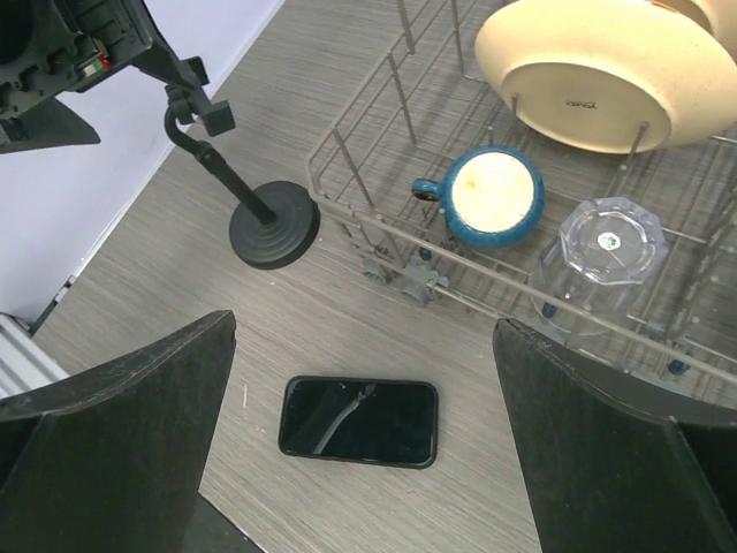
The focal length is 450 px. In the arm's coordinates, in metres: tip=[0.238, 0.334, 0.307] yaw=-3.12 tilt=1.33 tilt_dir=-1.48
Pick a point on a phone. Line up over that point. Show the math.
Phone: at (359, 421)
Spot straight below the gripper: (461, 430)
Error right in the picture ≈ -0.091 m
Error up in the picture ≈ 0.010 m
Picture right, in the arm's axes = (cos(yaw), sin(yaw)) = (cos(-3.12), sin(-3.12)) = (-1.000, -0.022)
Picture up, in the arm's axes = (-sin(yaw), cos(yaw)) = (0.022, -1.000)
Move = error right * picture right + error up * picture up = -0.091 * (-1.000, -0.022) + 0.010 * (0.022, -1.000) = (0.091, -0.008) m
Goal = tip + move = (0.238, 0.334) + (0.091, -0.008) = (0.329, 0.326) m
Length of the move = sqrt(0.091^2 + (-0.008)^2) = 0.091 m
Lined up before the move (within 0.02 m)? 0.091 >= 0.02, so no
